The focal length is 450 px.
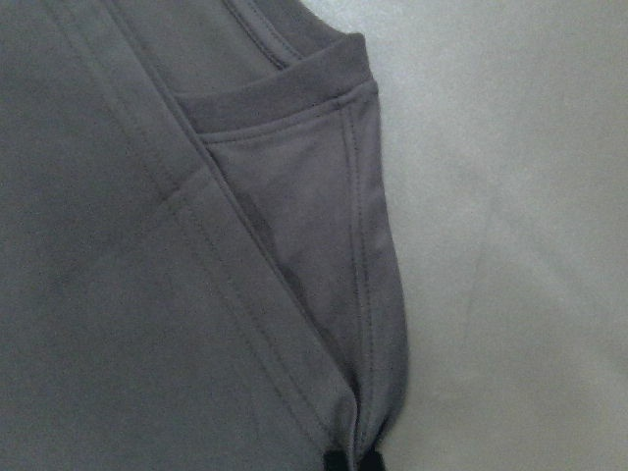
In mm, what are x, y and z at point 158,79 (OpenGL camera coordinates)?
(-61, 60, -177)

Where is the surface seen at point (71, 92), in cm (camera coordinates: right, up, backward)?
(-10.1, 5.8, -18.7)

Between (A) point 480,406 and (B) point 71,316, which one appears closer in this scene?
(A) point 480,406

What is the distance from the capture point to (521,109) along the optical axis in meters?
0.16

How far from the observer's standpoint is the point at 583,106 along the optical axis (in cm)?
15.7

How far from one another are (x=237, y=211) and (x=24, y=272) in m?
0.09

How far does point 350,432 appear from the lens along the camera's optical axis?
153 millimetres

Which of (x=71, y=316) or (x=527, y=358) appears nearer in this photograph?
(x=527, y=358)

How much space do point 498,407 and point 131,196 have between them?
0.15 m

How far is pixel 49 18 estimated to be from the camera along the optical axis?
0.19 metres

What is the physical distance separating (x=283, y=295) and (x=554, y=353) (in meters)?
0.09

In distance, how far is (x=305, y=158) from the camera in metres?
0.17

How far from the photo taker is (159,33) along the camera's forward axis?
17.9 cm

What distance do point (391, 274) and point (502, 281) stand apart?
0.122ft

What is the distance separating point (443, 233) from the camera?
0.515ft

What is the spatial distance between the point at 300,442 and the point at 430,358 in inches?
2.08

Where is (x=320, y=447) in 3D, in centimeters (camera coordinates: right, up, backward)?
(0.2, -7.3, -15.5)

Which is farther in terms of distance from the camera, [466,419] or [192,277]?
[192,277]

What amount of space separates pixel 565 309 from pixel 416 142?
0.246ft

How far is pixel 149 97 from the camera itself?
0.582ft

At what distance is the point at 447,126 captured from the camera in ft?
0.53
